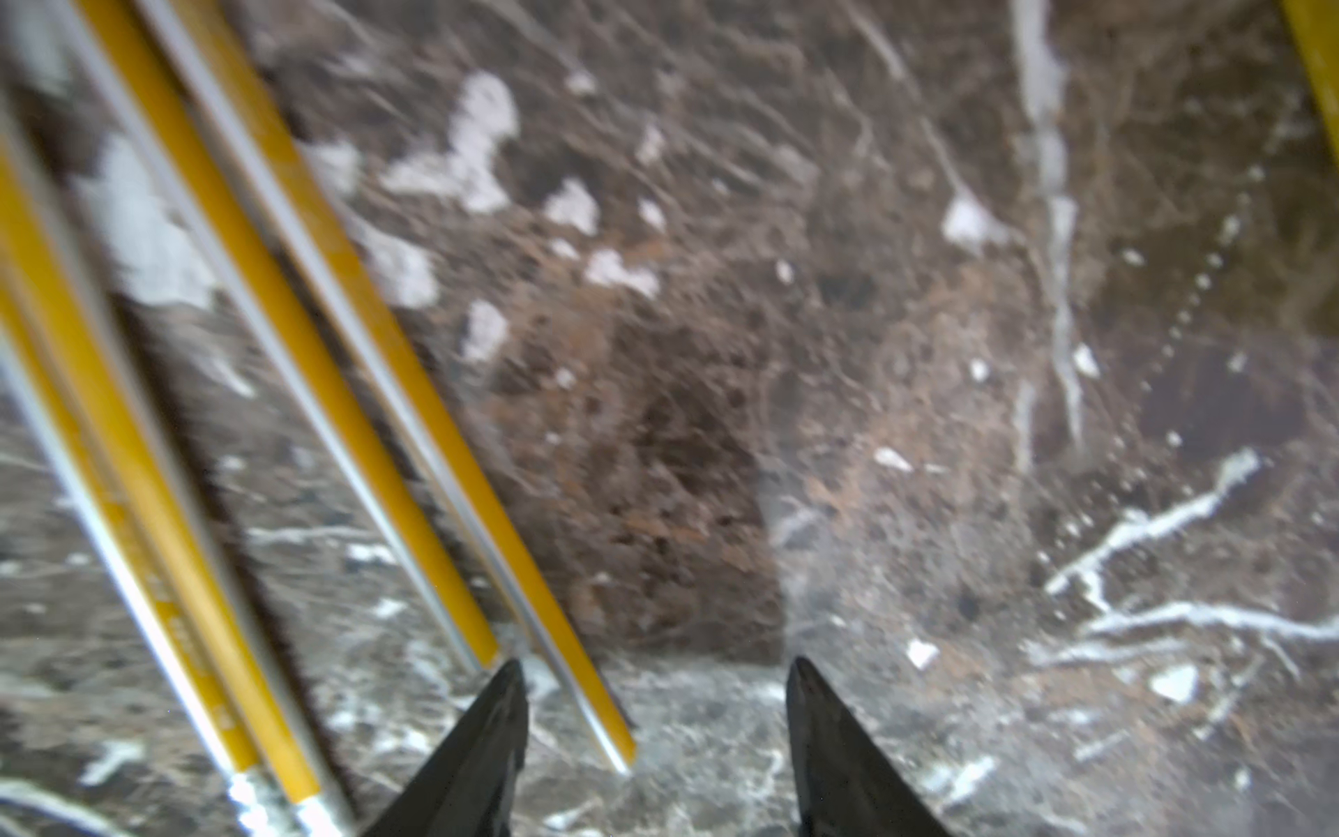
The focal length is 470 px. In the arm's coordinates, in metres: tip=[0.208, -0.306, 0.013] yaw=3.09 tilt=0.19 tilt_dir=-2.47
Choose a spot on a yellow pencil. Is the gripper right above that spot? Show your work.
Yellow pencil: at (244, 129)
Going straight down, the gripper lands at: (652, 669)
Gap right in the picture ≈ -0.053 m
Gap up in the picture ≈ 0.093 m
Picture right, in the arm's axes = (cos(yaw), sin(yaw)) = (cos(3.09), sin(3.09)) = (-0.999, 0.052)
Picture up, in the arm's axes = (-sin(yaw), cos(yaw)) = (-0.052, -0.999)
Move = gap right × picture right + gap up × picture up = -0.053 × (-0.999, 0.052) + 0.093 × (-0.052, -0.999) = (0.048, -0.096) m
Target = tip + move = (0.208, -0.306) + (0.048, -0.096) = (0.256, -0.402) m
Length of the move = √(0.048² + (-0.096)²) = 0.107 m
Lined up (within 0.02 m)? 0.107 ≥ 0.02, so no
